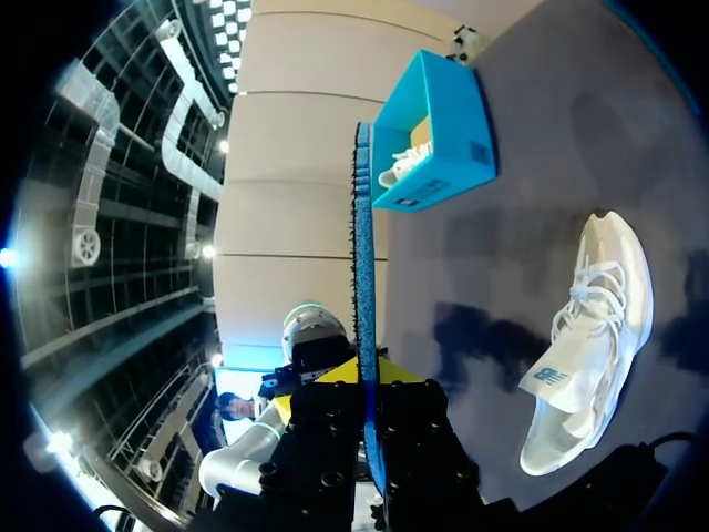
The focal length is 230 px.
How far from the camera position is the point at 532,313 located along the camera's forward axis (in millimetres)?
288

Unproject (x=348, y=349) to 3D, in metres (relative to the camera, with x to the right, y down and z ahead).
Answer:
(-0.023, 0.083, 0.241)

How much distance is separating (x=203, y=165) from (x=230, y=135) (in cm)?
503.7

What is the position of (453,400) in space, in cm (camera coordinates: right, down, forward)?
(19.2, 29.4, 45.3)

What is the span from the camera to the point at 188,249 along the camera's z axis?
15.399 feet

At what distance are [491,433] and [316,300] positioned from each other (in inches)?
66.34

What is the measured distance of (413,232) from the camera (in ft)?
2.312

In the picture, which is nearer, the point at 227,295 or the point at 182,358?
the point at 227,295

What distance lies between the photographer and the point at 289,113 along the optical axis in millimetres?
1540

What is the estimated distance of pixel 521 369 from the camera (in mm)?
292

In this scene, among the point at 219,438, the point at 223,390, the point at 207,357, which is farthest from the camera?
the point at 207,357

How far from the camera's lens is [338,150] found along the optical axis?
174.6cm

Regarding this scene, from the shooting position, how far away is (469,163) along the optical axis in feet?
1.115

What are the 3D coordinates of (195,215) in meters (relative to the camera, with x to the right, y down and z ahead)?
(-4.483, -1.463, 4.625)

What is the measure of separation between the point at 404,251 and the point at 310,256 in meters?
1.211

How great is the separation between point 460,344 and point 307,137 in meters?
1.886

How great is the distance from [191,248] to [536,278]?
6686 mm

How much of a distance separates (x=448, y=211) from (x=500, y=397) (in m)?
0.421

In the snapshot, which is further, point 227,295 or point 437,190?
point 227,295

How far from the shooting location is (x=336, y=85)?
1507 mm

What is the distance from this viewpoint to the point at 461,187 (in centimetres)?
43.8

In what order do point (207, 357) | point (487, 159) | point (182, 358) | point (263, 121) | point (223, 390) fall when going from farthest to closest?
point (207, 357), point (182, 358), point (263, 121), point (223, 390), point (487, 159)

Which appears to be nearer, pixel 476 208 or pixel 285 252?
pixel 476 208
